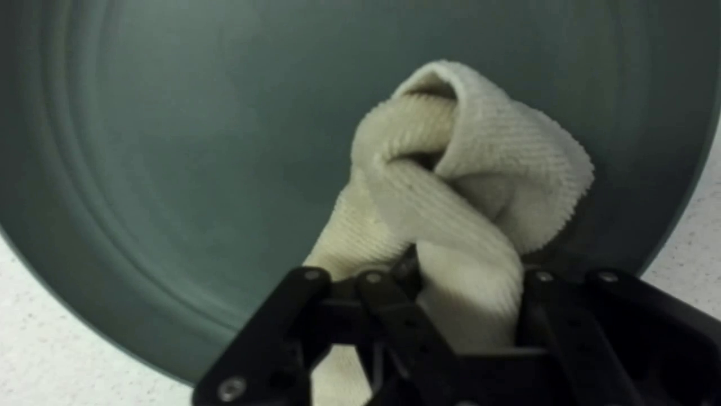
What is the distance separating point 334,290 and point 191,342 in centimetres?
10.5

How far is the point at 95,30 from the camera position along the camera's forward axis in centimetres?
15.0

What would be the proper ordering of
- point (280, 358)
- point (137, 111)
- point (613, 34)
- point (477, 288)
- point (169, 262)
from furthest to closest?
point (169, 262)
point (137, 111)
point (613, 34)
point (477, 288)
point (280, 358)

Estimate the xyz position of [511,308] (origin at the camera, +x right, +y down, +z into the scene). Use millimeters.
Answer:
(44, 30, 120)

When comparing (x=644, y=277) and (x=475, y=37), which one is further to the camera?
(x=644, y=277)

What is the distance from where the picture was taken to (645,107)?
14.8 cm

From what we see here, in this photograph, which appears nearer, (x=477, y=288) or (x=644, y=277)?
(x=477, y=288)

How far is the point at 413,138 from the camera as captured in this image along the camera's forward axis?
125 mm

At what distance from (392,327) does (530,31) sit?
0.12 m

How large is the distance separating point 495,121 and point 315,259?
3.11 inches

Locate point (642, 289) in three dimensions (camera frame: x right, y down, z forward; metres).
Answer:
(0.079, 0.024, 0.117)

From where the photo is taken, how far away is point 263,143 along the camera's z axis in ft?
0.56

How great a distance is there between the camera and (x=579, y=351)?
0.09 metres

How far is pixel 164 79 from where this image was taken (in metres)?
0.16

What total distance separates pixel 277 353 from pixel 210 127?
10.7 cm

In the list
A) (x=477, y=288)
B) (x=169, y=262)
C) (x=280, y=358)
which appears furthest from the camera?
(x=169, y=262)

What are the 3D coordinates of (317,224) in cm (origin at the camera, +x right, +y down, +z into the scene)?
(-2.0, 0.9, 18.5)

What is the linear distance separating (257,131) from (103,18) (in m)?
0.07

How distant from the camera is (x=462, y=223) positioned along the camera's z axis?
12.3 centimetres

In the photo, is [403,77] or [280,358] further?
[403,77]

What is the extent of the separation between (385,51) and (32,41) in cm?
12.6

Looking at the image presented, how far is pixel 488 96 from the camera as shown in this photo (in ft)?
0.39

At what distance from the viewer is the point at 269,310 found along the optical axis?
0.11 meters
